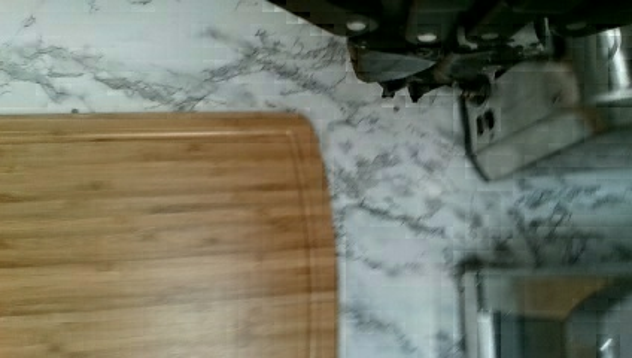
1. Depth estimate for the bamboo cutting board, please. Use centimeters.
37.9 cm
